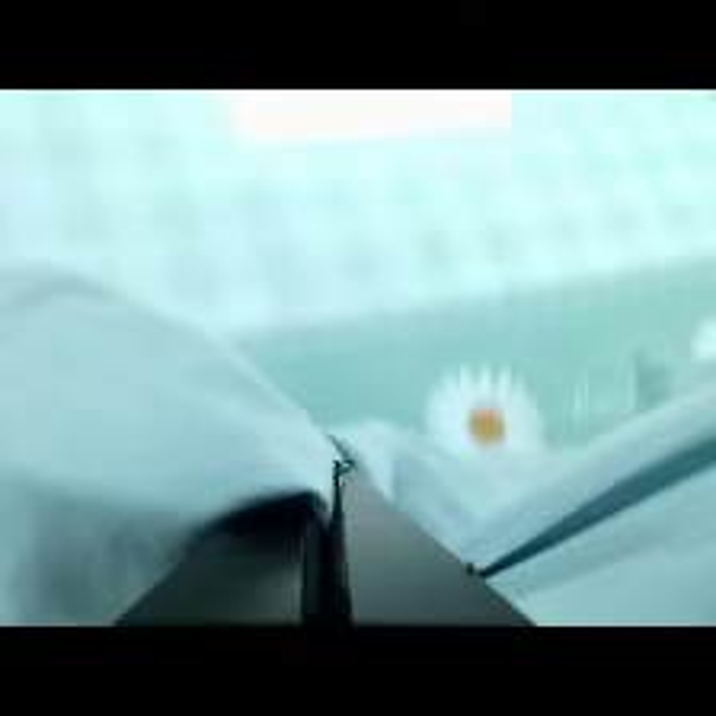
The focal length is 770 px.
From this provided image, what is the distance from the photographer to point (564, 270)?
772 mm

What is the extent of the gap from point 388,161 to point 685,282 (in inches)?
13.43

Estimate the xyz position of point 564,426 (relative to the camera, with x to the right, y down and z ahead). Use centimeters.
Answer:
(21.2, 5.2, 70.5)

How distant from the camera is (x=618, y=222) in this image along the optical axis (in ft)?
2.658

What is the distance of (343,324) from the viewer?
0.682m

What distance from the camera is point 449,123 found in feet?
2.596

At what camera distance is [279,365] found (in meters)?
0.649

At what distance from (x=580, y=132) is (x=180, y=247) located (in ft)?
1.483

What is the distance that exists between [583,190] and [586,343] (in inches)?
6.94

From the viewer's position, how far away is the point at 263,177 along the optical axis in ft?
2.345

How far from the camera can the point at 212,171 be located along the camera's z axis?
702 millimetres

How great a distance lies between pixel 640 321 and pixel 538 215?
14.9cm

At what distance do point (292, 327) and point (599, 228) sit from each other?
358 mm

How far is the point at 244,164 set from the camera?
2.340 ft

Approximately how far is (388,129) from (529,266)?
197mm

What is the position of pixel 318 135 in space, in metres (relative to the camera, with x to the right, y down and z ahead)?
(-0.015, -0.228, 0.745)

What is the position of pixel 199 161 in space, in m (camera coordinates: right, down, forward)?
(-0.122, -0.191, 0.701)

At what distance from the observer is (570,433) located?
0.704m
